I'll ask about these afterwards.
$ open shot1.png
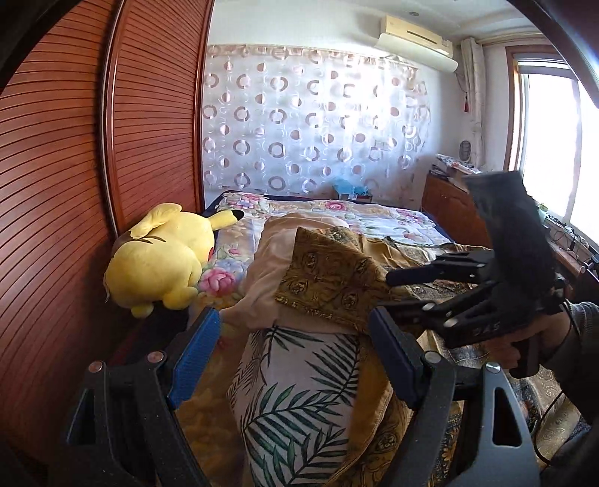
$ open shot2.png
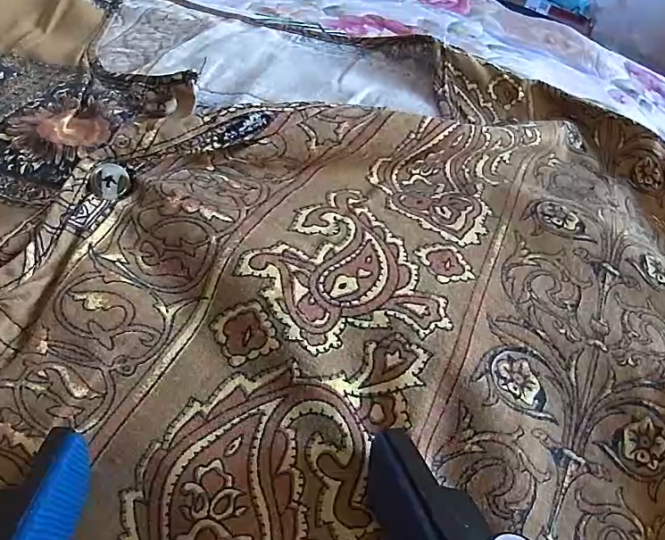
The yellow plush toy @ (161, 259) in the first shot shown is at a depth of 44.7 cm.
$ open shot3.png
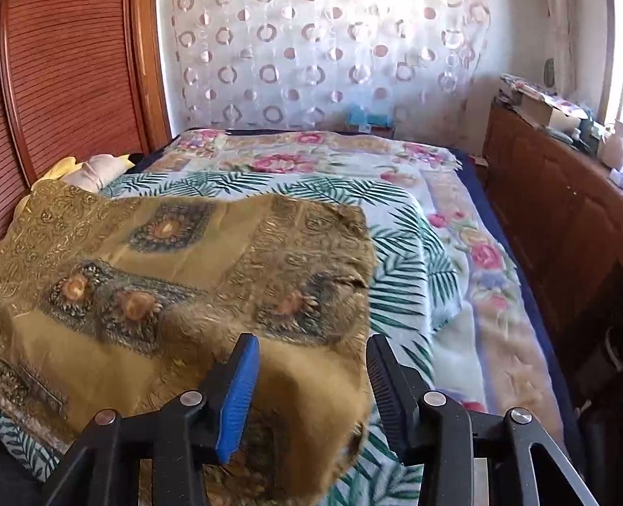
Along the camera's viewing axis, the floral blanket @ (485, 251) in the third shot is 70.5 cm out.
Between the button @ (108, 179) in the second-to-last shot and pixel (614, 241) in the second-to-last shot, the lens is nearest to the button @ (108, 179) in the second-to-last shot.
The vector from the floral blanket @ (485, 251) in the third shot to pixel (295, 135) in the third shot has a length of 104.0 cm.
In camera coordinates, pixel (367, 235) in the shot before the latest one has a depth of 16.9 cm.
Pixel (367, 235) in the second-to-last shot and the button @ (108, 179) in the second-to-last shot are 8.3 cm apart.
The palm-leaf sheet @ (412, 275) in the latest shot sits 28.0 cm from the camera.
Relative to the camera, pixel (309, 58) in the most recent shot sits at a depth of 168.2 cm.
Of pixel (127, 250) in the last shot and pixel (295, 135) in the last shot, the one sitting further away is pixel (295, 135) in the last shot.
